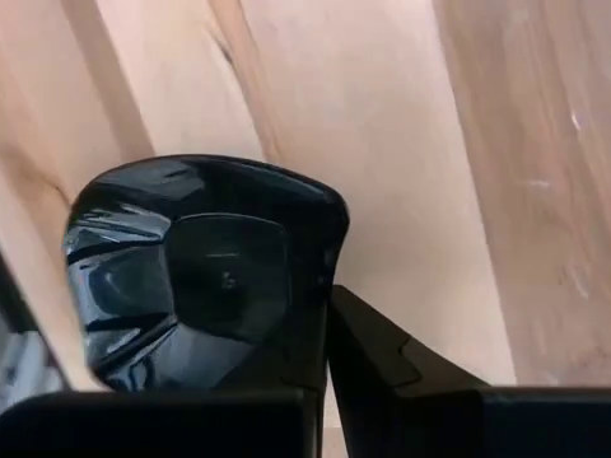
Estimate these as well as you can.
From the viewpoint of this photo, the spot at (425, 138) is 0.105 m away.
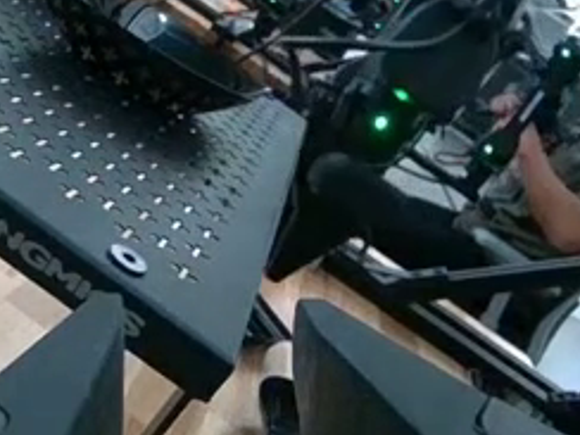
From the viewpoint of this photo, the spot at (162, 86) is 0.278 m away.
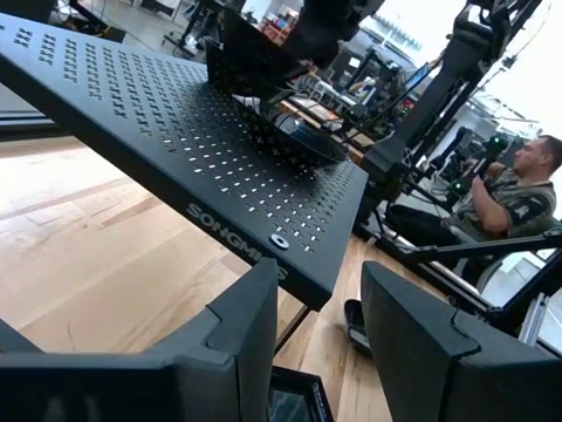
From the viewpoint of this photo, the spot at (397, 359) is 0.080 m away.
